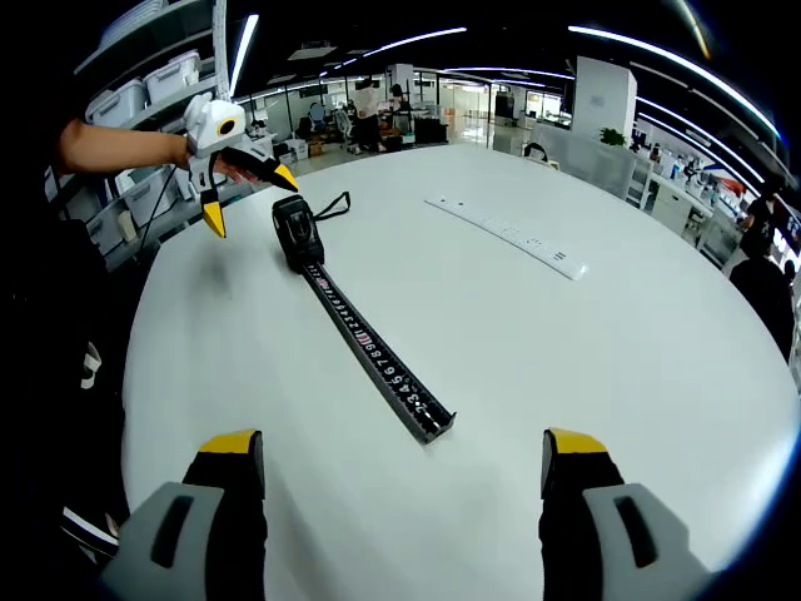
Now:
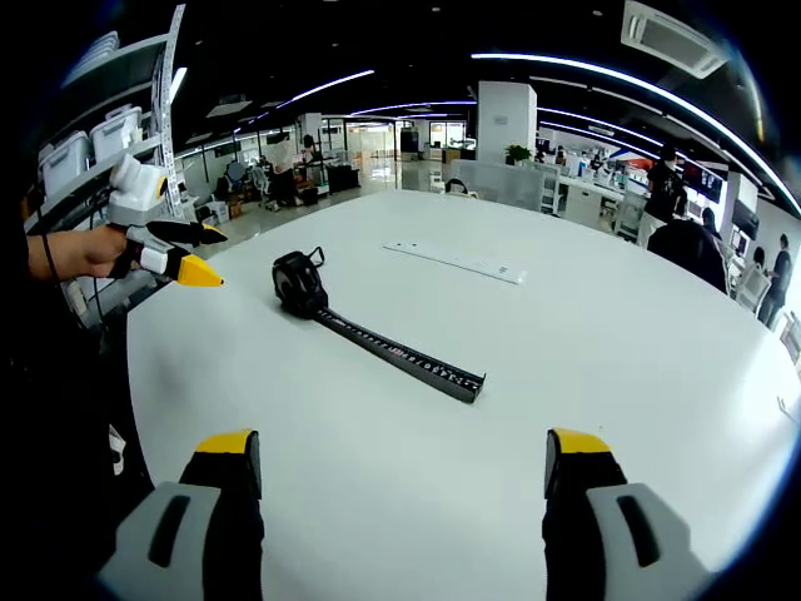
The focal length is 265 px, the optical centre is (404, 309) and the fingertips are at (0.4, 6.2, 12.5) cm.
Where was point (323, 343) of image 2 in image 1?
[297, 305]
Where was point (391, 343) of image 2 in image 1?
[363, 325]
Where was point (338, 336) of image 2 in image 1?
[317, 300]
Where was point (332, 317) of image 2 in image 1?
[319, 275]
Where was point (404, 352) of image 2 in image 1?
[372, 342]
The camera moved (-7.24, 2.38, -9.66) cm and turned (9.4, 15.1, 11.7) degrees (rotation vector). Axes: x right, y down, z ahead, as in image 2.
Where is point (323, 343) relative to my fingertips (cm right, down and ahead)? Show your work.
Match in image 1: (297, 305)
Lens distortion: small
With the camera's turn undone = (297, 305) rotated by (-9.4, -15.1, -11.7) degrees = (207, 386)
Disparity in x = 207 - 323 = -116 px
Pixels from centre = 207 - 404 = -197 px
Depth = (focal length * move right - pixels from centre * move ahead) / disparity = (265 * (-7.24) - (-197) * (-9.66)) / (-116) = (-1918.6 - 1903.02) / (-116) = -3821.62 / (-116) = 32.9 cm
Right of the camera ~ -10.4 cm
Down from the camera ~ 4.5 cm
Offset = (right, down, depth) - fingertips = (-10.4, 4.5, 32.9) - (0.4, 6.2, 12.5) = (-10.8, -1.7, 20.4) cm
If I closed now, would that point be between the fingertips? no
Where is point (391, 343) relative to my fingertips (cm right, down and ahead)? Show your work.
Match in image 1: (363, 325)
Lens distortion: small
With the camera's turn undone = (363, 325) rotated by (-9.4, -15.1, -11.7) degrees = (294, 389)
Disparity in x = 294 - 391 = -97 px
Pixels from centre = 294 - 404 = -110 px
Depth = (focal length * move right - pixels from centre * move ahead) / disparity = (265 * (-7.24) - (-110) * (-9.66)) / (-97) = (-1918.6 - 1062.6) / (-97) = -2981.2 / (-97) = 30.7 cm
Right of the camera = (x - centre x) * depth / focal length = (391 - 404) * 30.7 / 265 = -1.5 cm
Down from the camera = (y - centre y) * depth / focal length = (343 - 309) * 30.7 / 265 = 3.9 cm
Offset = (right, down, depth) - fingertips = (-1.5, 3.9, 30.7) - (0.4, 6.2, 12.5) = (-1.9, -2.3, 18.2) cm
If I closed now, would that point be between the fingertips? no
